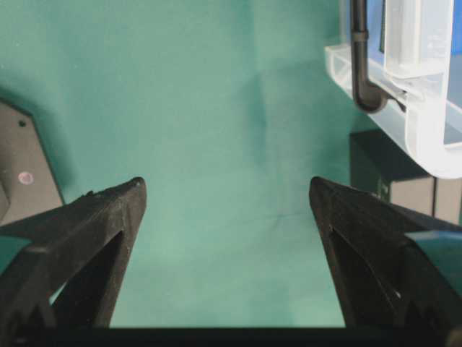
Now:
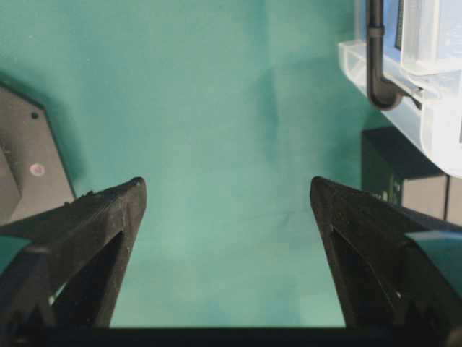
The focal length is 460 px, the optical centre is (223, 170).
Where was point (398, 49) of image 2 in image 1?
[382, 53]
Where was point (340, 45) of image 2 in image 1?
[326, 49]
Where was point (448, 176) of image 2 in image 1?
[435, 178]
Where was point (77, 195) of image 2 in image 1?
[67, 202]
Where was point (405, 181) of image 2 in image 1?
[393, 182]
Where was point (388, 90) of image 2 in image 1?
[373, 94]
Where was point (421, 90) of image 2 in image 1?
[405, 92]
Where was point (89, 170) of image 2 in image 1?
[78, 177]
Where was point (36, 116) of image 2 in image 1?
[24, 123]
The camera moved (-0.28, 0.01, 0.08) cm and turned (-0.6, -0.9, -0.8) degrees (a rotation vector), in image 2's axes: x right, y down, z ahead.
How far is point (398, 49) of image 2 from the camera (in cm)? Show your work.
Match in image 1: (382, 53)
Lens distortion: small
Corrected for the turn = (382, 53) rotated by (0.6, 0.9, 0.8) degrees = (392, 49)
Parallax in x = 392 − 398 = -6 px, too small to triangulate
Estimated depth ≈ 28.7 cm
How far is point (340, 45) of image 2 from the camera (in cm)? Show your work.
Match in image 1: (326, 49)
Lens distortion: small
Corrected for the turn = (326, 49) rotated by (0.6, 0.9, 0.8) degrees = (336, 45)
Parallax in x = 336 − 340 = -4 px, too small to triangulate
Estimated depth ≈ 36.3 cm
